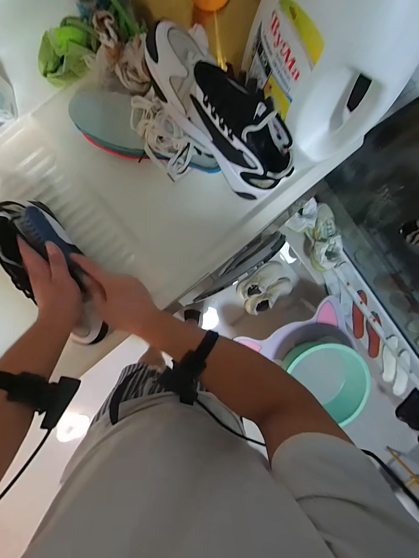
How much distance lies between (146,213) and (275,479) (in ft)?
1.546

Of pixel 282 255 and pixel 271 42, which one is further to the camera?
pixel 282 255

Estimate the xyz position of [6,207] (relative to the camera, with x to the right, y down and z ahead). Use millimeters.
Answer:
(-334, -118, 404)

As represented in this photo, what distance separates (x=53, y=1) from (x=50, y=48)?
7.8 cm

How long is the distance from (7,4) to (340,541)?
82.5 centimetres

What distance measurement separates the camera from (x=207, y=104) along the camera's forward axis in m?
0.359

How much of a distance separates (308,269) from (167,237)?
1.066 metres

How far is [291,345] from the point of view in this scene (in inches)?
48.01

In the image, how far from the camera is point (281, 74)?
1.088 feet

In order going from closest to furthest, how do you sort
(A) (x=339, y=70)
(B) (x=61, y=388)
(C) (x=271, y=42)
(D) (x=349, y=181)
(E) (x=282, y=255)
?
(A) (x=339, y=70), (C) (x=271, y=42), (B) (x=61, y=388), (D) (x=349, y=181), (E) (x=282, y=255)

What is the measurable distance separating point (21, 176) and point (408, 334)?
1.926 meters

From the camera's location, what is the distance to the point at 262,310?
156.1cm

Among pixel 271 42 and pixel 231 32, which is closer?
pixel 271 42

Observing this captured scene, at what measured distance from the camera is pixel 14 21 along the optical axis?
1.390ft

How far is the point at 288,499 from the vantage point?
0.240 m

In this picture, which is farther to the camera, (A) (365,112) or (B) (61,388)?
(B) (61,388)

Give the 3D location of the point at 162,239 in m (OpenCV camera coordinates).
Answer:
(-0.100, -0.083, 0.516)

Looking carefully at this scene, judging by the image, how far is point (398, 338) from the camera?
146.2 centimetres

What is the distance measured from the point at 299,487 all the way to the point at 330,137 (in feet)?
1.520

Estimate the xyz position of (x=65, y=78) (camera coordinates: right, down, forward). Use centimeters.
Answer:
(-26.9, -37.3, 45.6)

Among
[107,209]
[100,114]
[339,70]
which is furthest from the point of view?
[107,209]

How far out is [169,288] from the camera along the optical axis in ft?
1.733

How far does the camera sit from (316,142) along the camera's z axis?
0.395 metres
